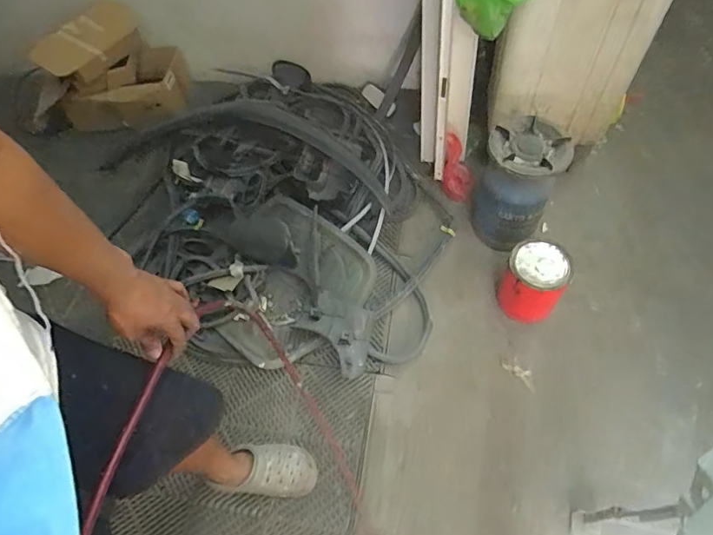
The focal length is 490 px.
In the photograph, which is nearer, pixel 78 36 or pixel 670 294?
pixel 670 294

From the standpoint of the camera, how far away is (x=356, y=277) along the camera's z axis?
1.45 meters

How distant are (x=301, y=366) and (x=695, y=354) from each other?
110.1cm

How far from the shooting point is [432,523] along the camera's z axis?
44.36 inches

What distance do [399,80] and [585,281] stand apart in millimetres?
941

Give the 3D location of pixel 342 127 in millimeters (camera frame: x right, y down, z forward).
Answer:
(-50, -509, 1778)

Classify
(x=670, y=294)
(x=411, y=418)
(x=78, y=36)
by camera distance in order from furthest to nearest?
(x=78, y=36) > (x=670, y=294) > (x=411, y=418)

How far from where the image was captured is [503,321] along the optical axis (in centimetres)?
143.3

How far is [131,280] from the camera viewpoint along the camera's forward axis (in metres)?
0.60

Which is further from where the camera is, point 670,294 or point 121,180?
point 121,180

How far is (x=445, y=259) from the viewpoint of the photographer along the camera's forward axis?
4.997ft

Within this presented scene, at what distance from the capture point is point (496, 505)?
112.5 cm

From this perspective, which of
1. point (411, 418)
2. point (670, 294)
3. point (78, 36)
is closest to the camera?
point (411, 418)

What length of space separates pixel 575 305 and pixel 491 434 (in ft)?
1.65

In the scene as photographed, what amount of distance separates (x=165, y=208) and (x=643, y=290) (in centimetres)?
154.0

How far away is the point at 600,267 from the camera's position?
149.5 centimetres

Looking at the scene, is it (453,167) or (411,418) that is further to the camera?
(453,167)

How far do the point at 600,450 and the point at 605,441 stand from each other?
3.5cm

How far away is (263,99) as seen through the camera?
1785mm

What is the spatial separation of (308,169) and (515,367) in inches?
34.84

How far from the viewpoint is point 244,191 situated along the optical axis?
162.2cm

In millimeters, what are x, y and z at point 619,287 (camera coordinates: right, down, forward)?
(793, 61, 1469)

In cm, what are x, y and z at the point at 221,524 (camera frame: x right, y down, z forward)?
(-33.1, 62.7, 120.1)
